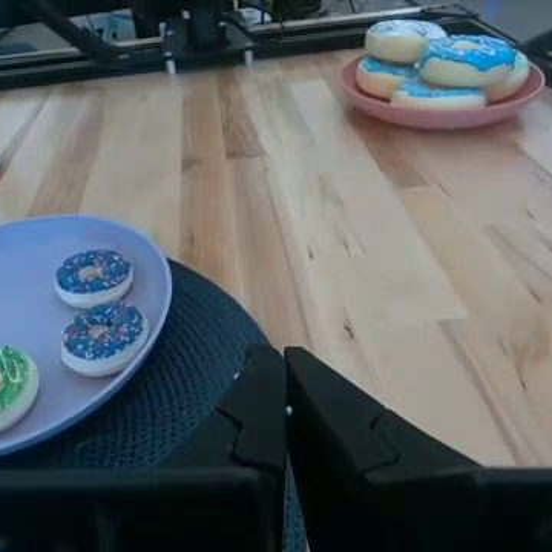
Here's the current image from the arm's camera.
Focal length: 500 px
Tip to tip, the cream-white donut at (466,62) measures about 8.2 cm.
Going straight from the pink plate at (436,120) to the cream-white donut at (466,62) covers 5.6 cm.
